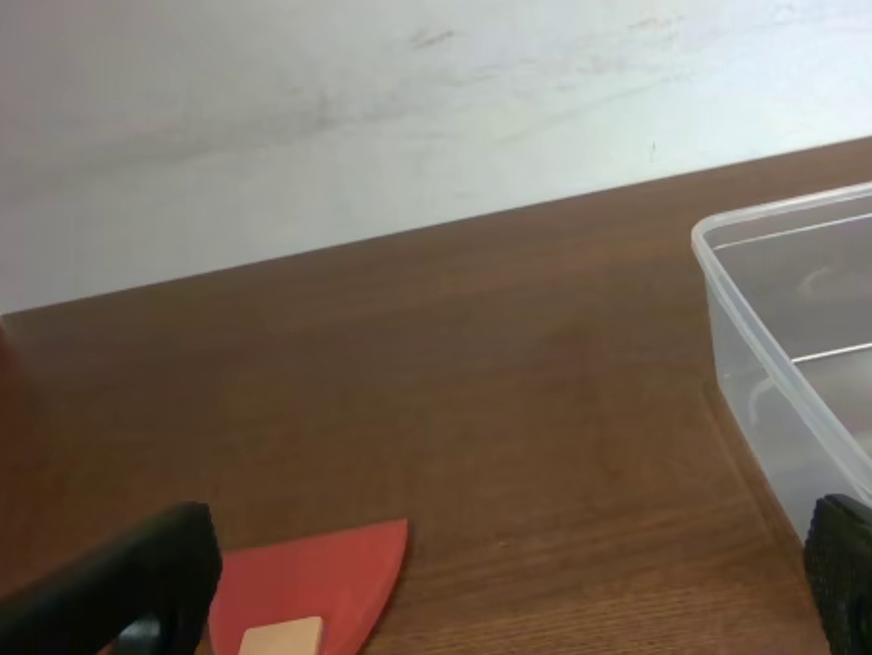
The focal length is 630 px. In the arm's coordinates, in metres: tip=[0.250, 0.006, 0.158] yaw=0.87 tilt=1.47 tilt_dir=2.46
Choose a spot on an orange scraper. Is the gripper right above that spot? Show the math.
Orange scraper: at (304, 590)
Going straight down, the gripper lands: below the picture
Error right in the picture ≈ -0.126 m
Error up in the picture ≈ 0.108 m
Picture right, in the arm's axes = (cos(yaw), sin(yaw)) = (cos(0.87), sin(0.87)) = (0.645, 0.764)
Picture up, in the arm's axes = (-sin(yaw), cos(yaw)) = (-0.764, 0.645)
Move = error right · picture right + error up · picture up = -0.126 · (0.645, 0.764) + 0.108 · (-0.764, 0.645) = (-0.164, -0.027) m
New position = tip + move = (0.250, 0.006) + (-0.164, -0.027) = (0.086, -0.021) m
Distance to move = √((-0.164)² + (-0.027)²) = 0.166 m
Lined up (within 0.02 m)? 0.166 ≥ 0.02, so no
